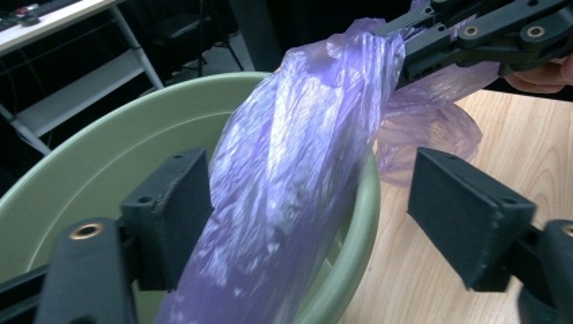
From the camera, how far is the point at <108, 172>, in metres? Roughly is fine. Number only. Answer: 0.23
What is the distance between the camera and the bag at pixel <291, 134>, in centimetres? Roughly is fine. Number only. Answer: 13
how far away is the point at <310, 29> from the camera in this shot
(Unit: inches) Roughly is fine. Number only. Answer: 51
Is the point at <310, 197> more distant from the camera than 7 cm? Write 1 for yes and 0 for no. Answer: 1
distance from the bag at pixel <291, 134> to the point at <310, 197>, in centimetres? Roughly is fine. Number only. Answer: 3
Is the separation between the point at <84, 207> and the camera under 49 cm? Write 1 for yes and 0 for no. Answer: 1
